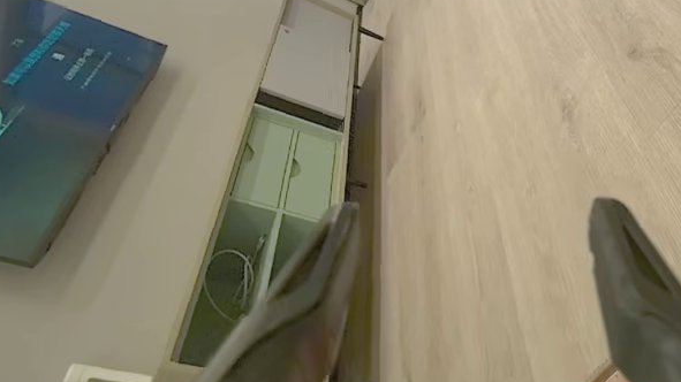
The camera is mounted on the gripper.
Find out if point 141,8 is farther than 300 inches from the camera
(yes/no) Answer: no
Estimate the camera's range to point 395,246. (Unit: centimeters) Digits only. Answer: 173.8
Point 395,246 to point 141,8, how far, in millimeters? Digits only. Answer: 1983
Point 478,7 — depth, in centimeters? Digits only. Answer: 163.7
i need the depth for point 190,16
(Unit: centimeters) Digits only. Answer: 308.3
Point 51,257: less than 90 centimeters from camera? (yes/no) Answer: no
